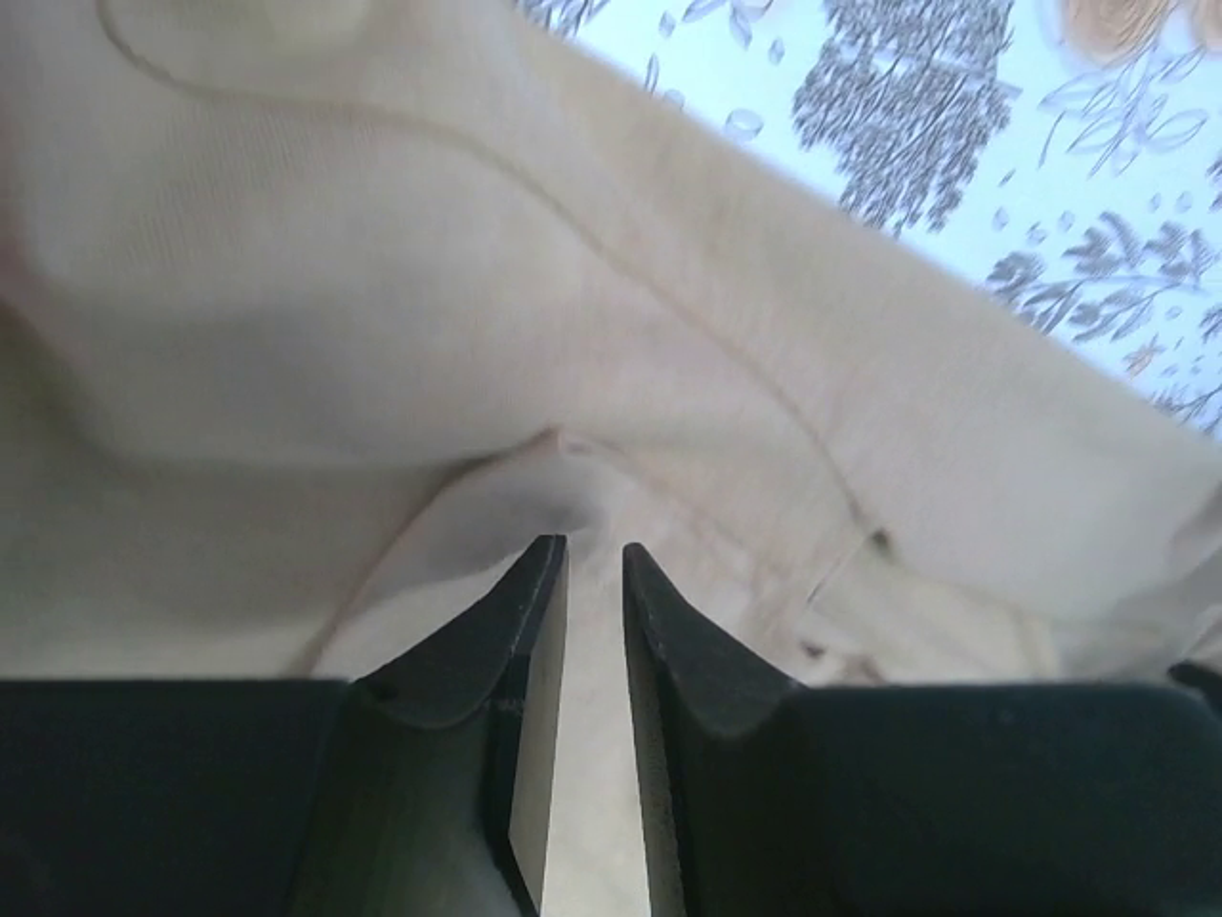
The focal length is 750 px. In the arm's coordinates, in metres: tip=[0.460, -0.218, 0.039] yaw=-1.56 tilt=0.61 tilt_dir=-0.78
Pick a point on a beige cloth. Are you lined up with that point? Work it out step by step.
Beige cloth: pixel (388, 297)
Spot straight below the gripper: (565, 528)
Offset right in the picture ≈ -0.030 m
Offset up in the picture ≈ 0.052 m
Picture right, in the arm's axes = (cos(yaw), sin(yaw)) = (cos(-1.56), sin(-1.56)) = (0.011, -1.000)
Picture up, in the arm's axes = (-sin(yaw), cos(yaw)) = (1.000, 0.011)
Move = offset right × picture right + offset up × picture up = -0.030 × (0.011, -1.000) + 0.052 × (1.000, 0.011) = (0.052, 0.031) m
New position = tip + move = (0.460, -0.218) + (0.052, 0.031) = (0.512, -0.187) m
Distance to move = √(0.052² + 0.031²) = 0.061 m
Lined up (within 0.02 m)? 0.061 ≥ 0.02, so no
